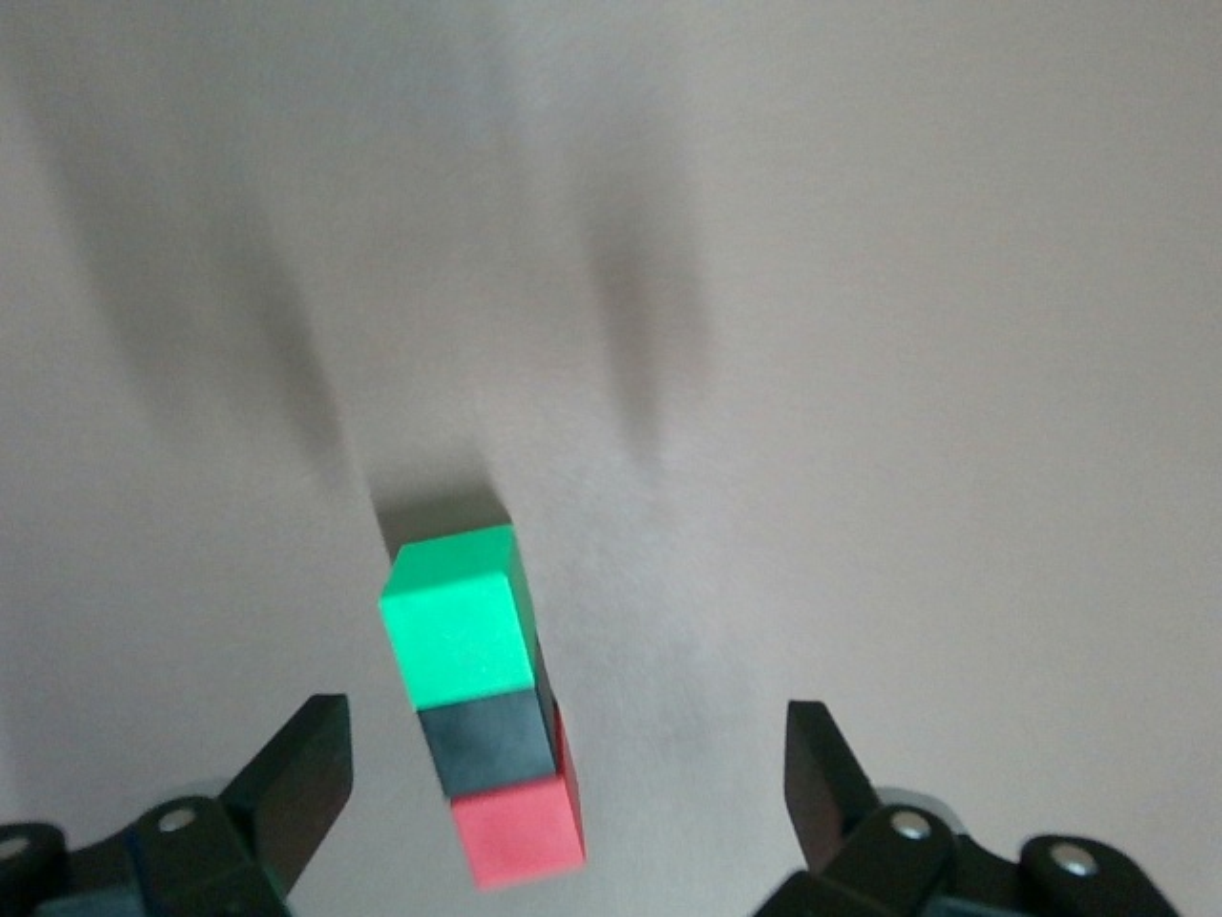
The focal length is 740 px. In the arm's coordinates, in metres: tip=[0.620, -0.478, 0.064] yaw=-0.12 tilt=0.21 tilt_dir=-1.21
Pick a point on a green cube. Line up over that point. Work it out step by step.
Green cube: pixel (455, 600)
Going straight down, the gripper lands at: (561, 602)
Gap right in the image ~ -0.026 m
Gap up in the image ~ 0.024 m
Image right, in the arm's axes = (cos(yaw), sin(yaw)) = (cos(-0.12), sin(-0.12)) = (0.993, -0.120)
Image up, in the arm's axes = (-sin(yaw), cos(yaw)) = (0.120, 0.993)
Move = gap right * image right + gap up * image up = -0.026 * (0.993, -0.120) + 0.024 * (0.120, 0.993) = (-0.023, 0.027) m
Target = tip + move = (0.620, -0.478) + (-0.023, 0.027) = (0.597, -0.451) m
Length of the move = sqrt((-0.023)**2 + 0.027**2) = 0.035 m
Already lined up (within 0.02 m)? 0.035 >= 0.02, so no
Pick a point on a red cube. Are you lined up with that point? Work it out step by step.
Red cube: pixel (520, 831)
Going straight down, the gripper lands at: (561, 602)
Gap right in the image ~ -0.014 m
Gap up in the image ~ -0.045 m
Image right, in the arm's axes = (cos(yaw), sin(yaw)) = (cos(-0.12), sin(-0.12)) = (0.993, -0.120)
Image up, in the arm's axes = (-sin(yaw), cos(yaw)) = (0.120, 0.993)
Move = gap right * image right + gap up * image up = -0.014 * (0.993, -0.120) + (-0.045) * (0.120, 0.993) = (-0.019, -0.043) m
Target = tip + move = (0.620, -0.478) + (-0.019, -0.043) = (0.601, -0.521) m
Length of the move = sqrt((-0.019)**2 + (-0.043)**2) = 0.047 m
Lined up (within 0.02 m)? 0.047 >= 0.02, so no
